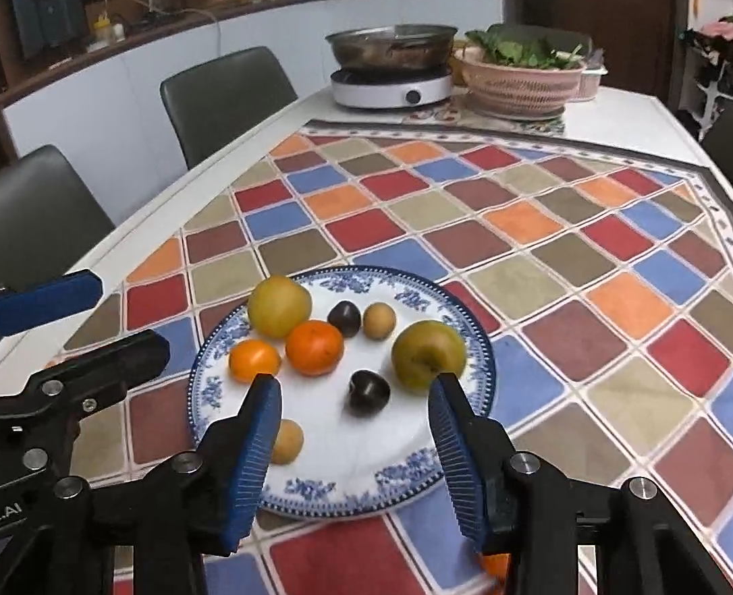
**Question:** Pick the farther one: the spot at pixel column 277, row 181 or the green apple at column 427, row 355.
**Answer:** The spot at pixel column 277, row 181.

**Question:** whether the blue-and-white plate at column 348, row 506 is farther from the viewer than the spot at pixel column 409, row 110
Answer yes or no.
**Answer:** No.

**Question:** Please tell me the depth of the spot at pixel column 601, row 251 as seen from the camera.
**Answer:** About 0.368 m.

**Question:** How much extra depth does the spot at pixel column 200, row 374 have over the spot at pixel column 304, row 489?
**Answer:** About 0.067 m.

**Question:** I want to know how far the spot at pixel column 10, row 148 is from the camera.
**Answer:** About 0.651 m.

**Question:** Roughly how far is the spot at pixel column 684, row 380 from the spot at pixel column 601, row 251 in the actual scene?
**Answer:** About 0.165 m.

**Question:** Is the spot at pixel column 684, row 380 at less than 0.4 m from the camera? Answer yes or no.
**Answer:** Yes.

